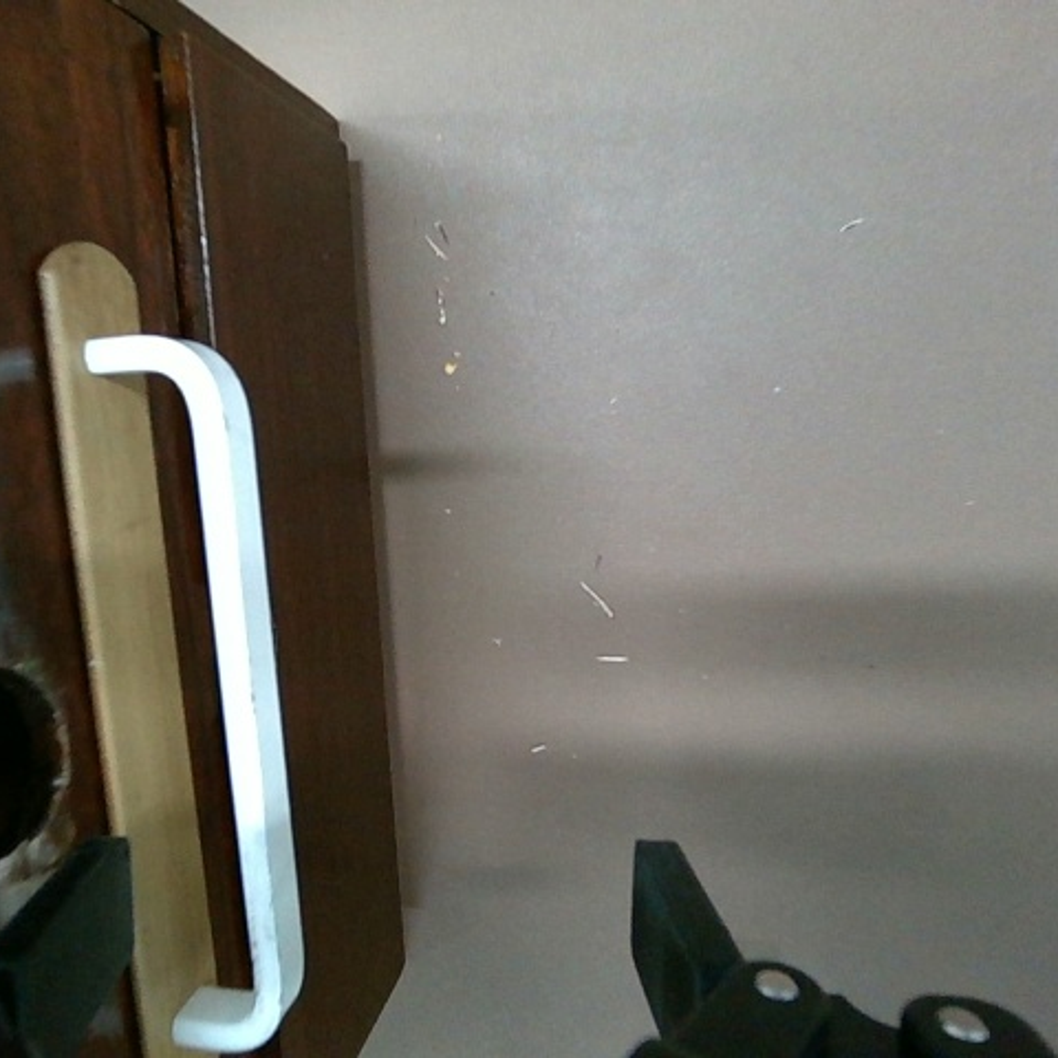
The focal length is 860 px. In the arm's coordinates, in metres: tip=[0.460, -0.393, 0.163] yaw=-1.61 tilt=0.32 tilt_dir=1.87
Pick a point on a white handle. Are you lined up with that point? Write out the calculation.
White handle: pixel (223, 1019)
Spot straight below the gripper: (546, 618)
Error right in the image ≈ -0.046 m
Error up in the image ≈ -0.055 m
Image right, in the arm's axes = (cos(yaw), sin(yaw)) = (cos(-1.61), sin(-1.61)) = (-0.039, -0.999)
Image up, in the arm's axes = (-sin(yaw), cos(yaw)) = (0.999, -0.039)
Move = error right × image right + error up × image up = -0.046 × (-0.039, -0.999) + (-0.055) × (0.999, -0.039) = (-0.053, 0.048) m
Target = tip + move = (0.460, -0.393) + (-0.053, 0.048) = (0.407, -0.345) m
Distance to move = √((-0.053)² + 0.048²) = 0.072 m
Lined up (within 0.02 m)? 0.072 ≥ 0.02, so no
